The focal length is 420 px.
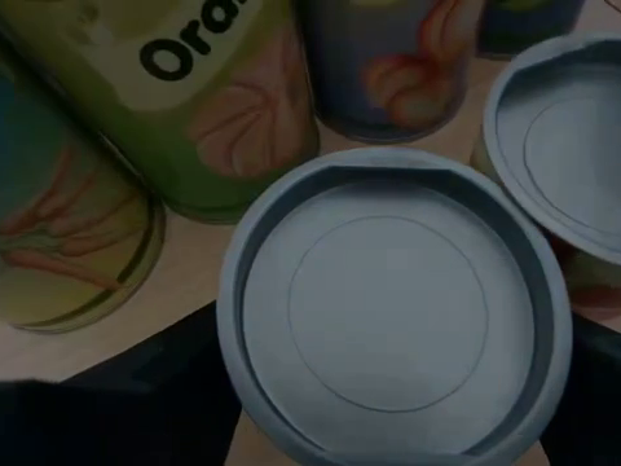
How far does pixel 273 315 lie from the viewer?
79 mm

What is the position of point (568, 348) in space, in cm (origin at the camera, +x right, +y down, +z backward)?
(4.5, 2.0, -6.8)

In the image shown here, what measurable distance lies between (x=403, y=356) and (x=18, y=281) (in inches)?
4.08

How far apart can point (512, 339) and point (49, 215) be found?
0.112m

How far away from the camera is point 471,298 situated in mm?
77

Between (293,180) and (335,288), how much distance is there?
0.022 m

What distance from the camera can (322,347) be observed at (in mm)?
76

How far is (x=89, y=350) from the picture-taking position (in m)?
0.143

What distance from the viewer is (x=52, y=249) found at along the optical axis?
0.383ft

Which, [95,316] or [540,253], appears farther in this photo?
[95,316]

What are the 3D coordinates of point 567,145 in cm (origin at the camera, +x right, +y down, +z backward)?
(5.7, -1.9, -8.7)

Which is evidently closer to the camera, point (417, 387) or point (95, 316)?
point (417, 387)

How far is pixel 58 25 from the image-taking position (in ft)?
0.270

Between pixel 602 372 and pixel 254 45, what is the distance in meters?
0.097

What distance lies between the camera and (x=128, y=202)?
5.33 inches

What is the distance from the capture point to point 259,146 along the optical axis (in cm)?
12.4

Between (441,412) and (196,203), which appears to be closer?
(441,412)

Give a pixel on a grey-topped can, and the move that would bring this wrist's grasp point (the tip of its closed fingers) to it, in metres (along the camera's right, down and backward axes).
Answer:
(391, 329), offset (-0.005, -0.002, 0.032)
